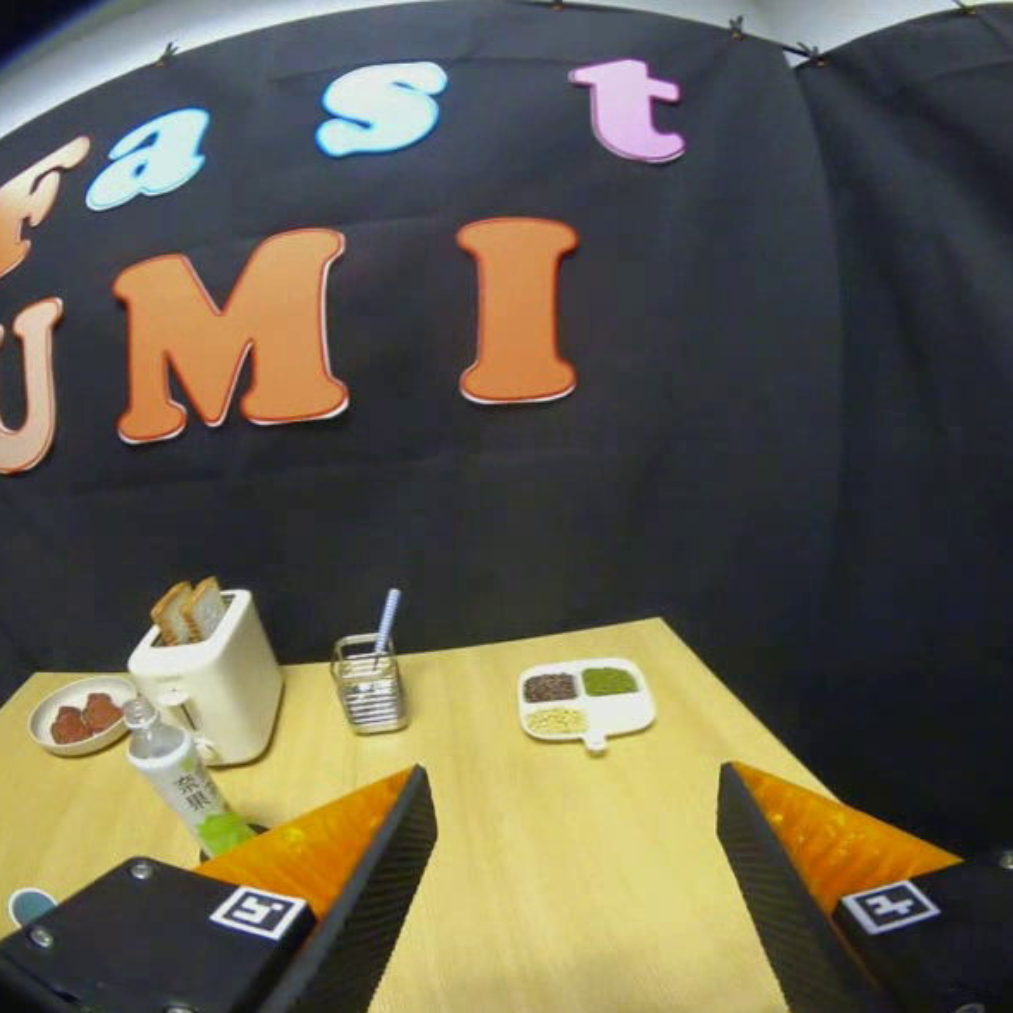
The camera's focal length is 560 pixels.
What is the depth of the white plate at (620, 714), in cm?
63.3
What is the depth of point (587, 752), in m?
0.55
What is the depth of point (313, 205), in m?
0.58
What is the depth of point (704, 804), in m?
0.46
